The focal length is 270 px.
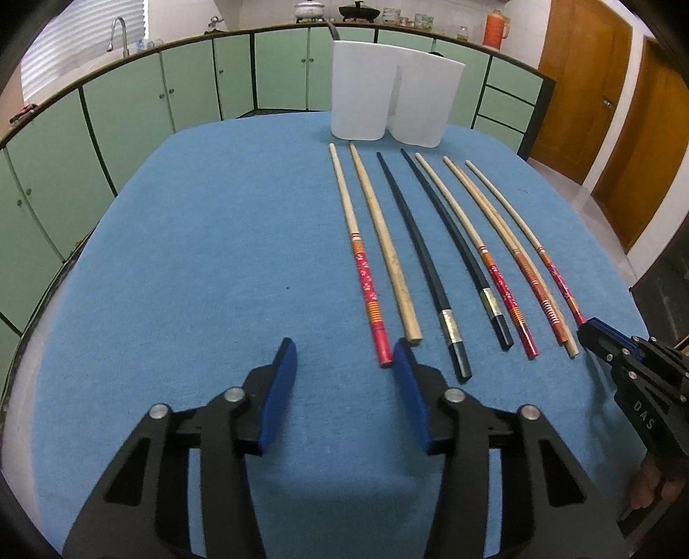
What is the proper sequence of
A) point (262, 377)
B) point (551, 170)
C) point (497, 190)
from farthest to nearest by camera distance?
point (551, 170) → point (497, 190) → point (262, 377)

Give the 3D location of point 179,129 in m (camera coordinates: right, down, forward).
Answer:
(-0.967, -0.892, 1.119)

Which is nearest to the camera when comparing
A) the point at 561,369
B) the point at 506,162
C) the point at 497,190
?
the point at 561,369

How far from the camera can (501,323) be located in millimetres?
140

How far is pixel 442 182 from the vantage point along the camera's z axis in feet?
0.760

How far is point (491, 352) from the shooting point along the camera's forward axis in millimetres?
132

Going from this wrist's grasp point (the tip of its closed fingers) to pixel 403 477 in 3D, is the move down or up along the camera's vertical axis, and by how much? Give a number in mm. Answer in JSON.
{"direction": "down", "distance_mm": 52}

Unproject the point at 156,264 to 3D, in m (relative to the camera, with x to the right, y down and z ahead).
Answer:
(-0.136, -0.013, 0.155)

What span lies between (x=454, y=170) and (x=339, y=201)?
14.8cm

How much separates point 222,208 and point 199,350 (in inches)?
4.85

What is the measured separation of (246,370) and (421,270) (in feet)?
0.393

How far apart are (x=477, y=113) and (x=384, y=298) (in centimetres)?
184.6

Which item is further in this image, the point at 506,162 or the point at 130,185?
the point at 506,162

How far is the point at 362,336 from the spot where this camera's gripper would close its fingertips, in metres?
0.012

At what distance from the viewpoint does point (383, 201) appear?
0.210 meters

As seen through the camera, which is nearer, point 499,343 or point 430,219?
point 499,343

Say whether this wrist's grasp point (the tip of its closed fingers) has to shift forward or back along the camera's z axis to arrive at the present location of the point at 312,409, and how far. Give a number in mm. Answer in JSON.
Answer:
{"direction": "back", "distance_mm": 20}

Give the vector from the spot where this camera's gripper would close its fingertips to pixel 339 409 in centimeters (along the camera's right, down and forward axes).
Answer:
(-0.3, 2.4, -1.9)

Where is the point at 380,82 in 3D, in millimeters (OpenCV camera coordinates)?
(36, -214, 223)

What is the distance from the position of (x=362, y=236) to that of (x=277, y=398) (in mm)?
126

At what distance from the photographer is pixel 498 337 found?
138mm

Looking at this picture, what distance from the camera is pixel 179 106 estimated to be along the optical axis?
40.66 inches

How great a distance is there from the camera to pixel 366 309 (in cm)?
14.5

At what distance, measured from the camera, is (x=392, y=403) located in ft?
0.375

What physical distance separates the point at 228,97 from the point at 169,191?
183.0 cm

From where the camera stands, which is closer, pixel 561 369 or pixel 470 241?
pixel 561 369

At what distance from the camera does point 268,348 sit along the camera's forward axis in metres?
0.128
